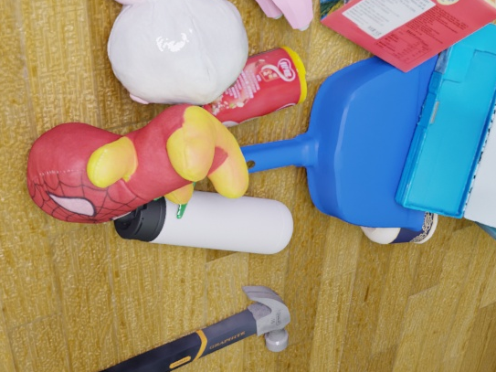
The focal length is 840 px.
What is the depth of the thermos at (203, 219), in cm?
98.3
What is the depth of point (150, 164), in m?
0.771
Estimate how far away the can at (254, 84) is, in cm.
90.1
